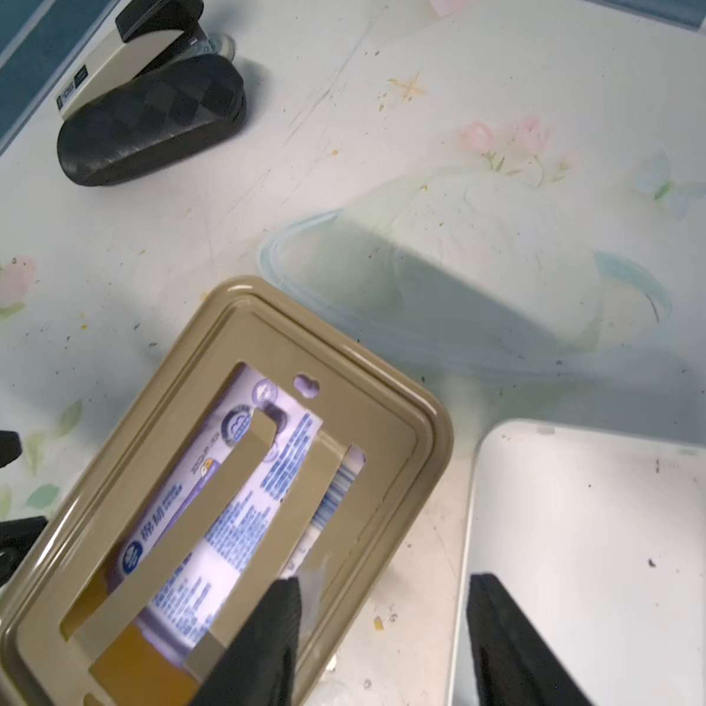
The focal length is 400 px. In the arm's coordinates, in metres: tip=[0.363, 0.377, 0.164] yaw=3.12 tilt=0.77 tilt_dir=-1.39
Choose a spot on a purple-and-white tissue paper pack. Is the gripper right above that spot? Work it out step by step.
Purple-and-white tissue paper pack: at (224, 537)
Spot straight below the gripper: (421, 532)
Offset right in the picture: about -0.080 m
Offset up in the picture: about 0.002 m
Picture right, in the arm's axes = (cos(yaw), sin(yaw)) = (cos(3.12), sin(3.12)) = (-1.000, 0.022)
Picture up, in the arm's axes = (-sin(yaw), cos(yaw)) = (-0.022, -1.000)
Move = offset right * picture right + offset up * picture up = -0.080 * (-1.000, 0.022) + 0.002 * (-0.022, -1.000) = (0.080, -0.004) m
Goal = tip + move = (0.363, 0.377) + (0.080, -0.004) = (0.443, 0.373) m
Distance to move = sqrt(0.080^2 + (-0.004)^2) = 0.080 m
Lined up (within 0.02 m)? 0.080 >= 0.02, so no
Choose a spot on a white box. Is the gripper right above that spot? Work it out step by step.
White box: at (628, 550)
Spot straight below the gripper: (421, 532)
Offset right in the picture: about 0.111 m
Offset up in the picture: about -0.007 m
Picture right, in the arm's axes = (cos(yaw), sin(yaw)) = (cos(3.12), sin(3.12)) = (-1.000, 0.022)
Picture up, in the arm's axes = (-sin(yaw), cos(yaw)) = (-0.022, -1.000)
Move = offset right * picture right + offset up * picture up = 0.111 * (-1.000, 0.022) + (-0.007) * (-0.022, -1.000) = (-0.111, 0.009) m
Goal = tip + move = (0.363, 0.377) + (-0.111, 0.009) = (0.252, 0.386) m
Distance to move = sqrt((-0.111)^2 + 0.009^2) = 0.111 m
Lined up (within 0.02 m)? 0.111 >= 0.02, so no
